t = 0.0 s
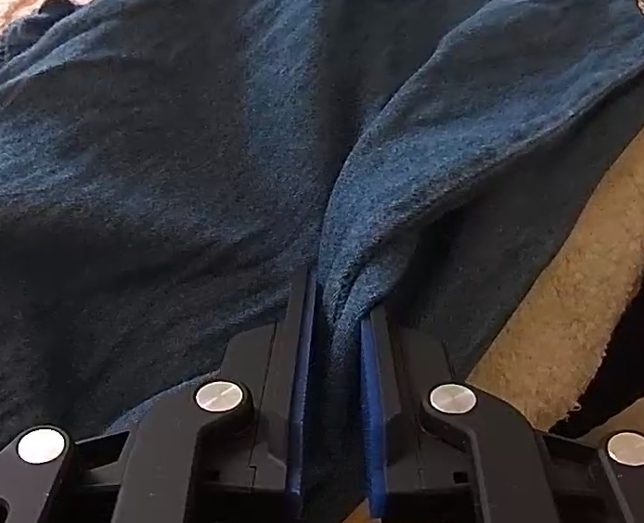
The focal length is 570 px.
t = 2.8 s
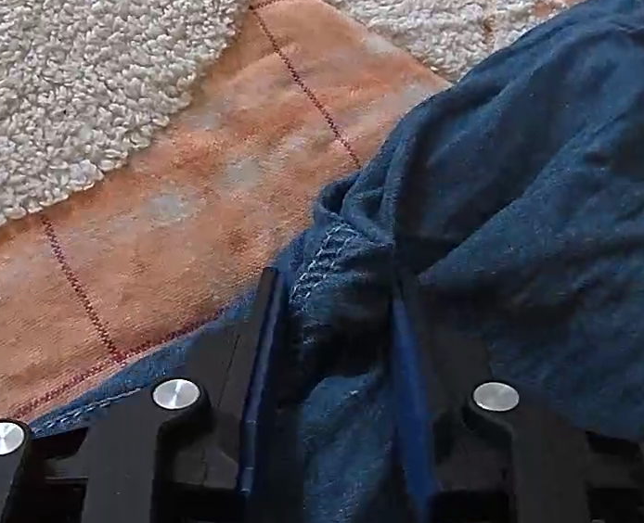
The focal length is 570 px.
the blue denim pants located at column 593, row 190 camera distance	15.0 centimeters
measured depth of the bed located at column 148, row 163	13.8 centimeters
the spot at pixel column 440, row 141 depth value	14.7 centimeters
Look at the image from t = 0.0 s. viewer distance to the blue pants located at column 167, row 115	14.6 centimeters
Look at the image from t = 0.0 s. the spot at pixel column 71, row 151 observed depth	13.4 centimeters
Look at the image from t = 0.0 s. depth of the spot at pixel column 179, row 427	7.7 centimeters
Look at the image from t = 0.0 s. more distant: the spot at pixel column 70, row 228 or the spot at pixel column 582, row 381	the spot at pixel column 582, row 381
